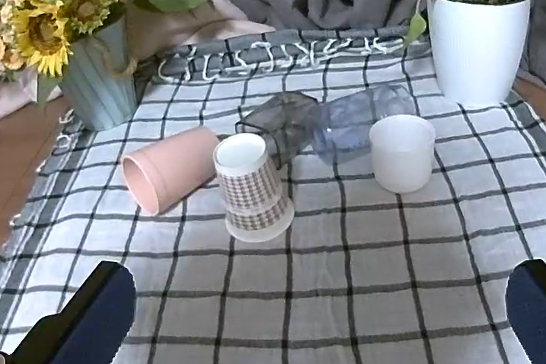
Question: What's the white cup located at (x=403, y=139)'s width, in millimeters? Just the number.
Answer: 62

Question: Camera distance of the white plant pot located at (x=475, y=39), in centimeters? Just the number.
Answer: 54.2

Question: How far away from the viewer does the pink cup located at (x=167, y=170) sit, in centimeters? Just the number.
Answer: 47.7

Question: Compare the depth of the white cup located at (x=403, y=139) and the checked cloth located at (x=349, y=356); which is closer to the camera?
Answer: checked cloth

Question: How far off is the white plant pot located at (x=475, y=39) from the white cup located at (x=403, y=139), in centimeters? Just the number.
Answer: 17.3

